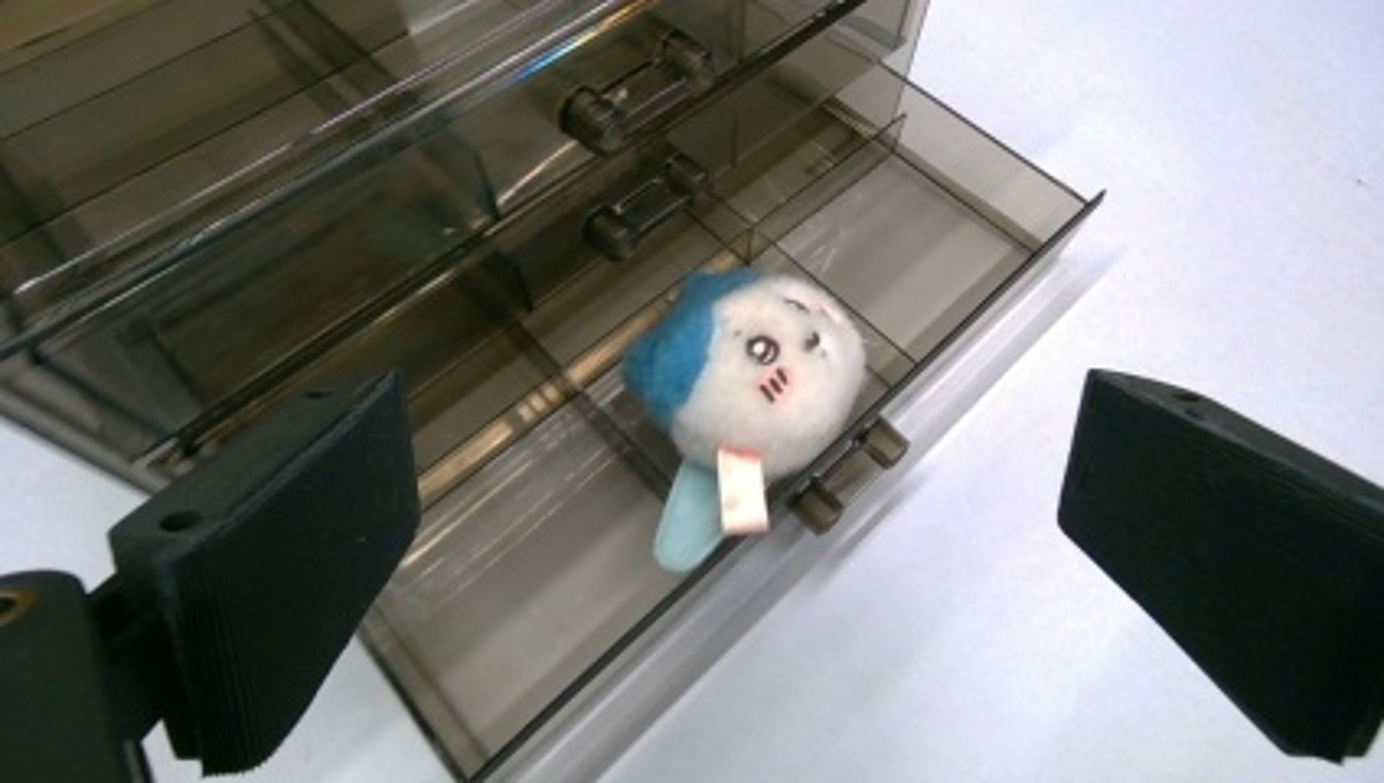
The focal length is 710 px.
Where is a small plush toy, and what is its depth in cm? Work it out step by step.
Pixel: (745, 367)
Endpoints: (633, 344), (797, 469)
Apparent size = sqrt((797 - 633)^2 + (469 - 344)^2) = 206 px
Actual size ≈ 5.0 cm
Depth = focal length * actual size / apparent size = 710 * 5.0 / 206 = 17.2 cm
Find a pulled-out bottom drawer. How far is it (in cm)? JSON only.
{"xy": [540, 641], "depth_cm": 17.4}
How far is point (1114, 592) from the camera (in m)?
0.180
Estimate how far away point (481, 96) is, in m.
0.124
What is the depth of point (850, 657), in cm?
17.3
